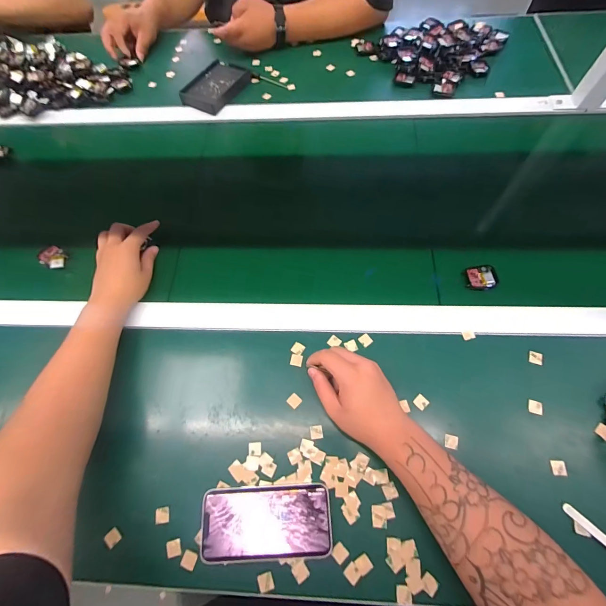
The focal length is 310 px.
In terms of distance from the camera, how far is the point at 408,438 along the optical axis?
1.129ft

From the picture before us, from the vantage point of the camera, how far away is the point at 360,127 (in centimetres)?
63.1

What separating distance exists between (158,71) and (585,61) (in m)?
0.91

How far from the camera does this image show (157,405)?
425mm

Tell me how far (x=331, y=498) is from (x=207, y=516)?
0.479 ft

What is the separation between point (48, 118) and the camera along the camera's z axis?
66.3 centimetres

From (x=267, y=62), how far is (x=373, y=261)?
53.9 cm

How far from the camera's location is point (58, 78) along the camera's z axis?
673mm

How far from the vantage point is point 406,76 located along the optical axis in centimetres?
64.8

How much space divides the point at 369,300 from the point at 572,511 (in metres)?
0.36

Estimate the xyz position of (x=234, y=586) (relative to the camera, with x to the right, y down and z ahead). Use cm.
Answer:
(-7.5, 31.1, 34.4)

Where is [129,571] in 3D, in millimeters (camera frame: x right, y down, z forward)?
(-197, 304, 356)

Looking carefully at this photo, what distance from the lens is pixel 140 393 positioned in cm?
43.2

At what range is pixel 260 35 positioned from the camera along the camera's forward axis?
0.68 metres

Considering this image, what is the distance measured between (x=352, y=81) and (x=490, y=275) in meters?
0.51

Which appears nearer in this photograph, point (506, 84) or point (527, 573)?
point (527, 573)

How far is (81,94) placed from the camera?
0.66 meters

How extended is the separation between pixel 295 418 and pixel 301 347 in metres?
0.10

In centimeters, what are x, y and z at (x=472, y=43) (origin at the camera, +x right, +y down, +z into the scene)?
(36.1, -55.3, 67.1)

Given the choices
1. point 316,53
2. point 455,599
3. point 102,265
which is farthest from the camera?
point 316,53

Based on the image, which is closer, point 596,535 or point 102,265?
point 596,535

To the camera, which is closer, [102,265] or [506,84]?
[102,265]

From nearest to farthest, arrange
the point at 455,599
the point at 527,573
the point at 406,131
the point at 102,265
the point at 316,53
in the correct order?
1. the point at 527,573
2. the point at 455,599
3. the point at 102,265
4. the point at 406,131
5. the point at 316,53
